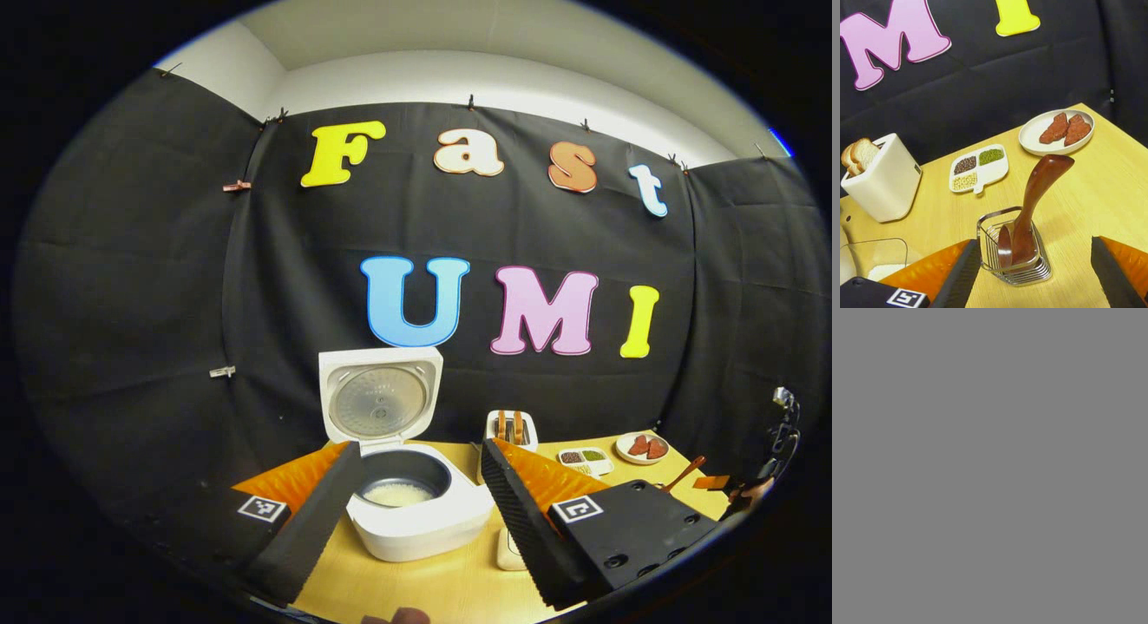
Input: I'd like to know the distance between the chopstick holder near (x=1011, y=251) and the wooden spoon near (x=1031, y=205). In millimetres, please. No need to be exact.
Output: 72
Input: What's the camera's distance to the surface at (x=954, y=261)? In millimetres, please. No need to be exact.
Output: 120
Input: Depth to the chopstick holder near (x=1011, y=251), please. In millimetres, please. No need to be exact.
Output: 249
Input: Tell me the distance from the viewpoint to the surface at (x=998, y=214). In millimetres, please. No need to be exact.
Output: 316
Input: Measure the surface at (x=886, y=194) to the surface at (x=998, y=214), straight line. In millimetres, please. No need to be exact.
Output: 319
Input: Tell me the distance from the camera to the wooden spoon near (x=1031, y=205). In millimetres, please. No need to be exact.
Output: 242
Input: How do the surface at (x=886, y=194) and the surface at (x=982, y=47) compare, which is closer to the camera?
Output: surface at (x=886, y=194)
